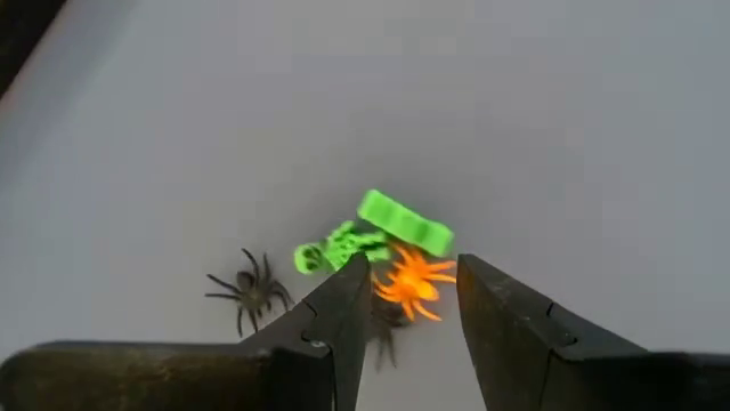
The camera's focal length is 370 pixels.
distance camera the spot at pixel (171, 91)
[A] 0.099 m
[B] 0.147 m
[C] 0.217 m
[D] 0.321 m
B
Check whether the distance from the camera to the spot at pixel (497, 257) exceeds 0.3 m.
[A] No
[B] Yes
A
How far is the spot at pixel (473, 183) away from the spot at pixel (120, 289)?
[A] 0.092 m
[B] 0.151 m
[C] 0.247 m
B
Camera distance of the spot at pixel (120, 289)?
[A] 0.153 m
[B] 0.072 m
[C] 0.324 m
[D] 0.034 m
A
